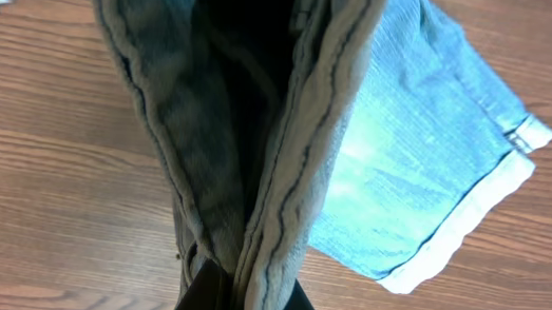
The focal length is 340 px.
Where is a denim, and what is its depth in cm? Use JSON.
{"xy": [442, 132], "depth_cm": 33.1}
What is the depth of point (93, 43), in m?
0.31
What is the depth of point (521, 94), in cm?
34.9
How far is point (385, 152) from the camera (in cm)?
32.8
